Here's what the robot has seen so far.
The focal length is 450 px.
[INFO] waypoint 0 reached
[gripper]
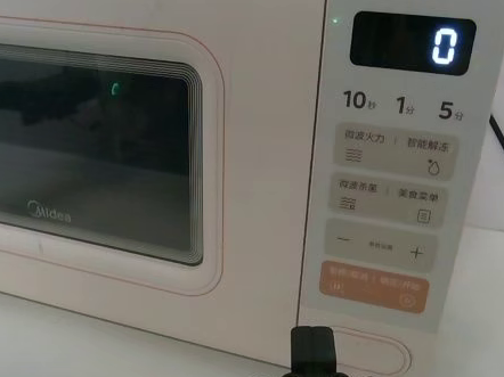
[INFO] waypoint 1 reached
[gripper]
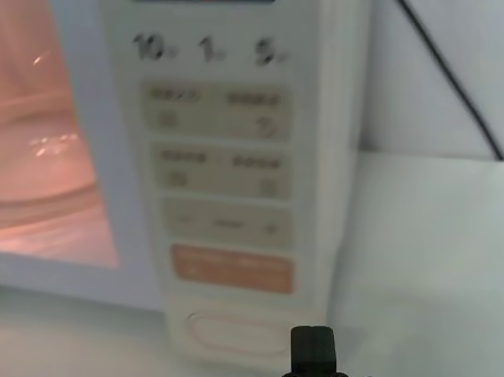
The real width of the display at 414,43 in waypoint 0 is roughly 0.9 in.
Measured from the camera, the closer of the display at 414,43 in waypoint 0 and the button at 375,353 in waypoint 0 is the display.
